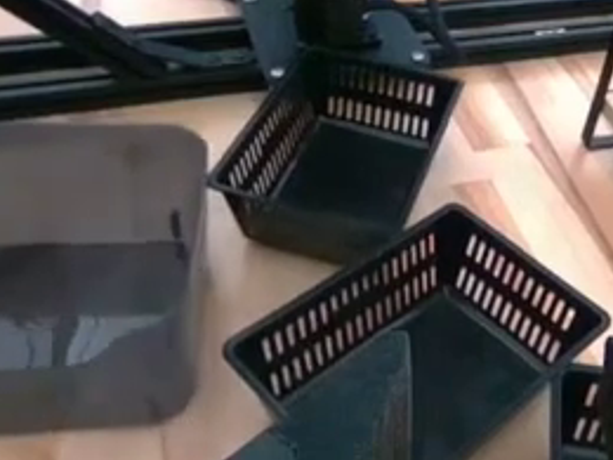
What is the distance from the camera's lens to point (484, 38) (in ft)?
2.040

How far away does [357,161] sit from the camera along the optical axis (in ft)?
1.750

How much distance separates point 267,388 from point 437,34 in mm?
316

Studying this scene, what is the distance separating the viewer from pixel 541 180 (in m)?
0.519

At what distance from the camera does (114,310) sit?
45.1 centimetres

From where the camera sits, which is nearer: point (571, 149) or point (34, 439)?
point (34, 439)

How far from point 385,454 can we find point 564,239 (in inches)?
16.92

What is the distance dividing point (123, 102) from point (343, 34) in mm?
165

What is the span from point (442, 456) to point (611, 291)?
0.157 m

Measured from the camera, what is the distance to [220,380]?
1.358ft

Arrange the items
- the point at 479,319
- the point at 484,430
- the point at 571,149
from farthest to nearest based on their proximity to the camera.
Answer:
the point at 571,149
the point at 479,319
the point at 484,430

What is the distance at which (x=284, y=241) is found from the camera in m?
0.469

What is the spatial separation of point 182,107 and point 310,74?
0.322 ft

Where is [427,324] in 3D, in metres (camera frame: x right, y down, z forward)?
(0.070, 0.054, 0.433)

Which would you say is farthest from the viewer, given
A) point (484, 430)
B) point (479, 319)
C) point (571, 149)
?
point (571, 149)

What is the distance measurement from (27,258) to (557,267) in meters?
0.317

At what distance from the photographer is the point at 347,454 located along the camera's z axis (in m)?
0.069

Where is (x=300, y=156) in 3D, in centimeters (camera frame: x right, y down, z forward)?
(-0.2, -5.0, 53.5)

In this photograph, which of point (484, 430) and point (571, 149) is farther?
point (571, 149)

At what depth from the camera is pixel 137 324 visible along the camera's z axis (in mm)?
443

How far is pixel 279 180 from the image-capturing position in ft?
1.689

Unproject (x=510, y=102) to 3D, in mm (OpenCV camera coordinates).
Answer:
(160, -100, 582)

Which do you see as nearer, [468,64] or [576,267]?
[576,267]
